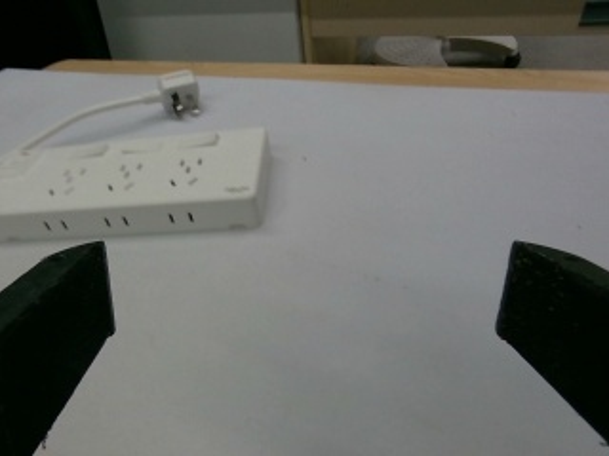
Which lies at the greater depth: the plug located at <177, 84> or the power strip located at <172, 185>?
the plug

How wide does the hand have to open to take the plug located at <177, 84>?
roughly 0.036 m

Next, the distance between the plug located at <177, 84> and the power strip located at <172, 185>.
roughly 0.159 m

